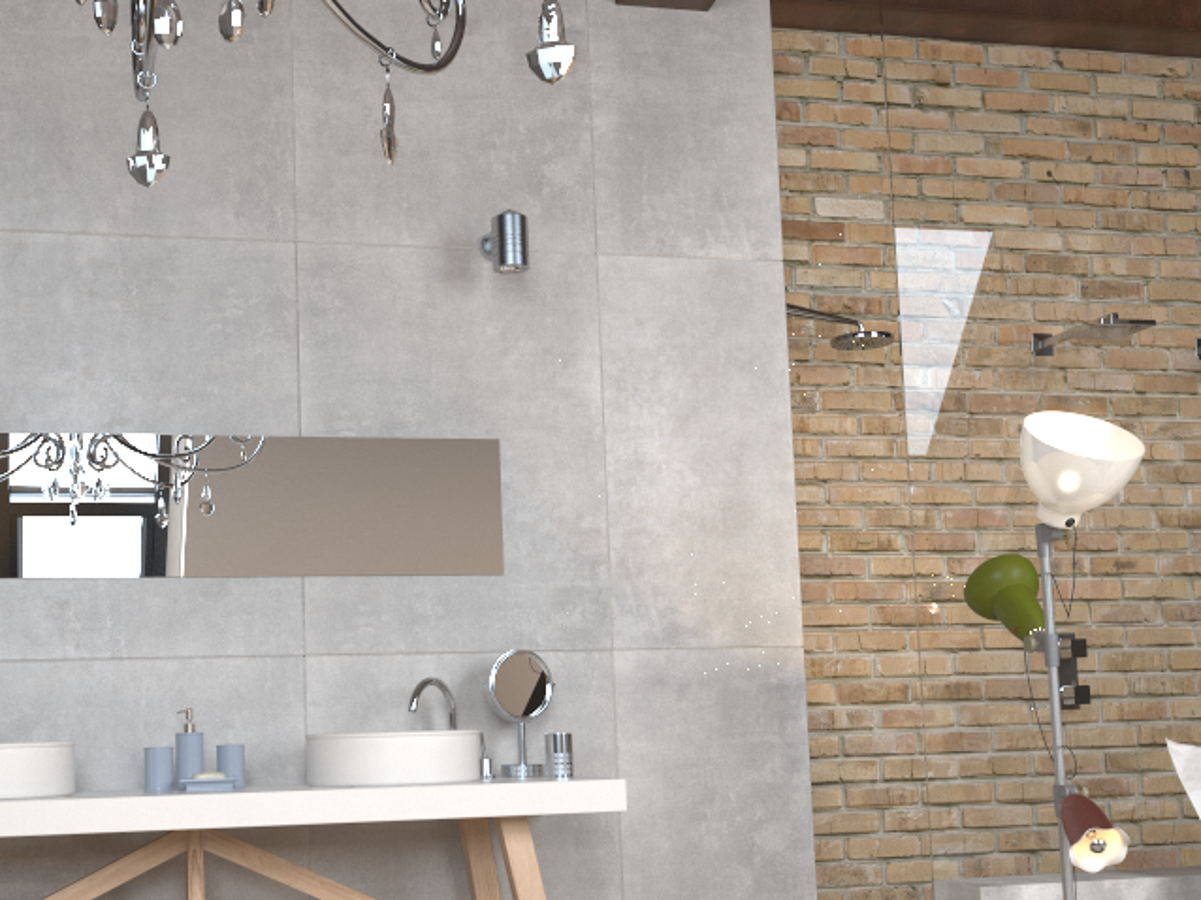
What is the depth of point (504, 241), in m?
4.536
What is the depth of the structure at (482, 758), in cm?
438.2
